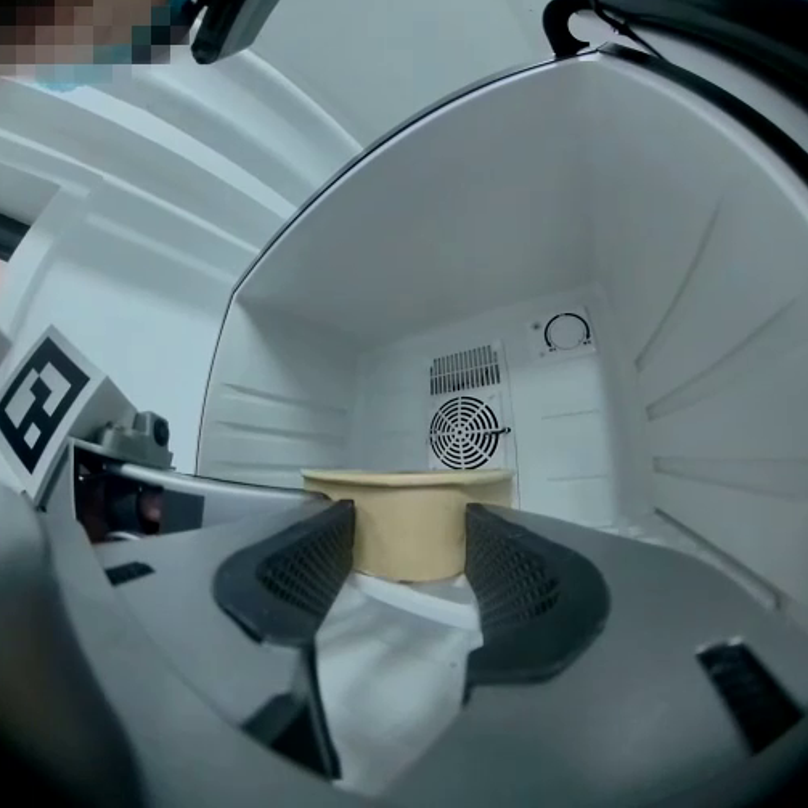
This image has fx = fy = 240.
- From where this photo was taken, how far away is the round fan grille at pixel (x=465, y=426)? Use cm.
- 26.5 cm.
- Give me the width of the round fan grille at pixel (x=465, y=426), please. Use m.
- 0.082 m.
